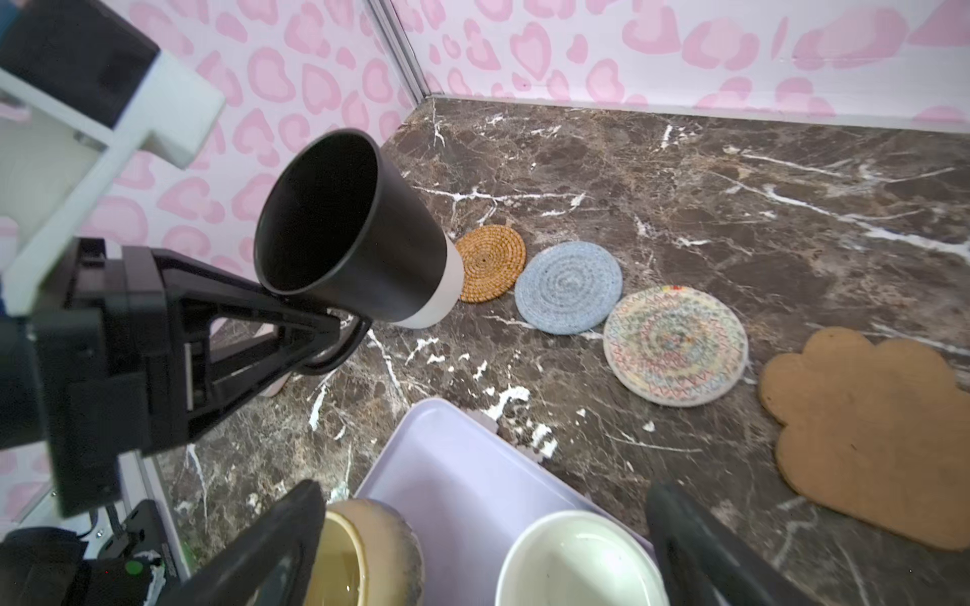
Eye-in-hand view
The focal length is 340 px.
camera-to-brown wooden coaster at <493, 247> distance ... 41.6 cm.
distance from fingertips to the tray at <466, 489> ... 22.1 cm.
hand lateral shift for the brown wooden coaster at <493, 247> ... 1.9 cm to the right.
gripper lateral delta to the grey-blue coaster at <571, 283> ... 9.6 cm to the right.
the grey-blue coaster at <571, 283> depth along approach from the fingertips ... 25.9 cm.
